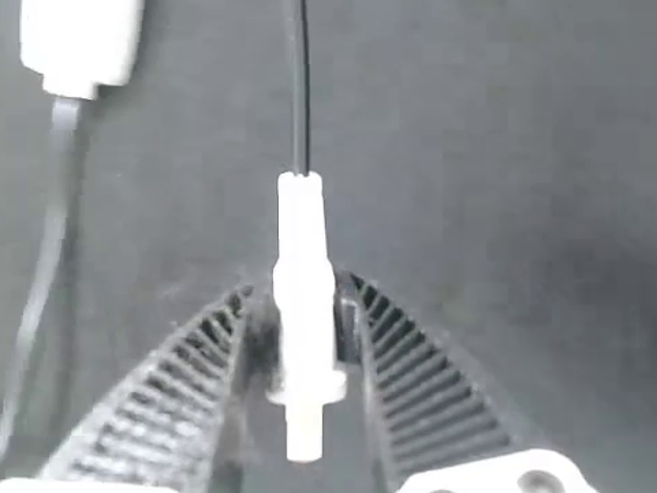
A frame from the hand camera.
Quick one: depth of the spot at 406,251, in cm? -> 19.2 centimetres.
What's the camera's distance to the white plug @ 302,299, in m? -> 0.119 metres.
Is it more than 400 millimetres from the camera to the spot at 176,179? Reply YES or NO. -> NO.
